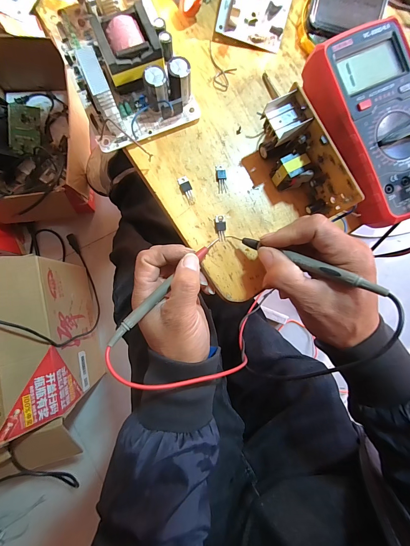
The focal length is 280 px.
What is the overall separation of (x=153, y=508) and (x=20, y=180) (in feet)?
2.82

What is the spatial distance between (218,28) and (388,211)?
258 mm

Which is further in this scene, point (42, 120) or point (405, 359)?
point (42, 120)

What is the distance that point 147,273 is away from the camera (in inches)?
10.50

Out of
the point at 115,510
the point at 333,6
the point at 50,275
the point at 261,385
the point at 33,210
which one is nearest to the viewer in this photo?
the point at 115,510

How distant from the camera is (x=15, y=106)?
2.450 ft

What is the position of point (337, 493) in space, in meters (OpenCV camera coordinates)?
(0.157, 0.260, 0.326)

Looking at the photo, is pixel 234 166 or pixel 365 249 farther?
pixel 234 166

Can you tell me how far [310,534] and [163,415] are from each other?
8.12 inches

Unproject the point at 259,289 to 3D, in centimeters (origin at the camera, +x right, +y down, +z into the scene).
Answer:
(5.6, 1.7, 28.5)

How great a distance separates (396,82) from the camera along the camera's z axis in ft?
0.84

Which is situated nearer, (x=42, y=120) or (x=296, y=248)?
(x=296, y=248)

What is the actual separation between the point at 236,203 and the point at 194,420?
0.22 m

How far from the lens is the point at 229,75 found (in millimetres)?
299

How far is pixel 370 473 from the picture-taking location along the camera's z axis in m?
0.32

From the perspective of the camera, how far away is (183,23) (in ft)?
0.99

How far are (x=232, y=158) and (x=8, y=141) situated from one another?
2.574 feet

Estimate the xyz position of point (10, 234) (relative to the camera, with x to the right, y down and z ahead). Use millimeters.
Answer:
(-561, -110, 798)

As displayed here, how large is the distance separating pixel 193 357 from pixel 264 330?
0.806ft

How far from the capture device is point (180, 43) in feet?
0.99

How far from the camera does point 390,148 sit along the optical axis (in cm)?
26.0

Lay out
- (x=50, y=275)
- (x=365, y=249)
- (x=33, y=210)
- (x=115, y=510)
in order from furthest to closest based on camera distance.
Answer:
1. (x=33, y=210)
2. (x=50, y=275)
3. (x=115, y=510)
4. (x=365, y=249)

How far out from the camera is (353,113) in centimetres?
25.5
